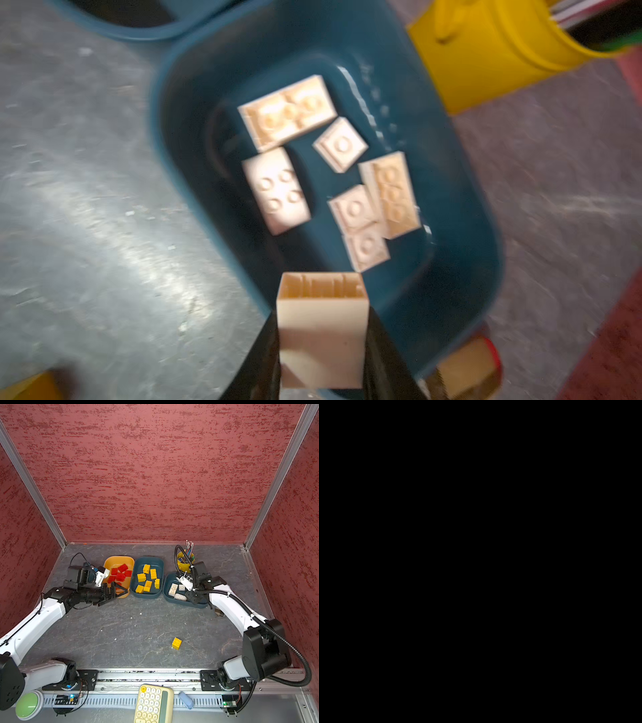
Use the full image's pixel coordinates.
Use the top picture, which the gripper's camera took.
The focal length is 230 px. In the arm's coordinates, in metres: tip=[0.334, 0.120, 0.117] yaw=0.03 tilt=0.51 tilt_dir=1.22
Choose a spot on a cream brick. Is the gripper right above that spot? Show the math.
Cream brick: pixel (321, 312)
Going straight down, the gripper lands at: (314, 322)
Gap right in the image ≈ -0.002 m
Gap up in the image ≈ 0.013 m
Image right, in the arm's axes = (cos(yaw), sin(yaw)) = (cos(0.03), sin(0.03)) = (1.000, 0.030)
Image up, in the arm's axes = (-sin(yaw), cos(yaw)) = (-0.030, 1.000)
Move = gap right × image right + gap up × image up = -0.002 × (1.000, 0.030) + 0.013 × (-0.030, 1.000) = (-0.002, 0.013) m
New position = tip + move = (0.334, 0.120) + (-0.002, 0.013) = (0.332, 0.133) m
Distance to move = √((-0.002)² + 0.013²) = 0.013 m
Lined up (within 0.02 m)? 0.013 < 0.02, so yes
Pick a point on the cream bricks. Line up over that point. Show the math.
Cream bricks: pixel (276, 191)
Going straight down, the gripper lands at: (314, 322)
Gap right in the image ≈ -0.012 m
Gap up in the image ≈ 0.053 m
Image right, in the arm's axes = (cos(yaw), sin(yaw)) = (cos(0.03), sin(0.03)) = (1.000, 0.030)
Image up, in the arm's axes = (-sin(yaw), cos(yaw)) = (-0.030, 1.000)
Move = gap right × image right + gap up × image up = -0.012 × (1.000, 0.030) + 0.053 × (-0.030, 1.000) = (-0.014, 0.053) m
New position = tip + move = (0.334, 0.120) + (-0.014, 0.053) = (0.320, 0.173) m
Distance to move = √((-0.014)² + 0.053²) = 0.055 m
Already lined up (within 0.02 m)? 0.055 ≥ 0.02, so no
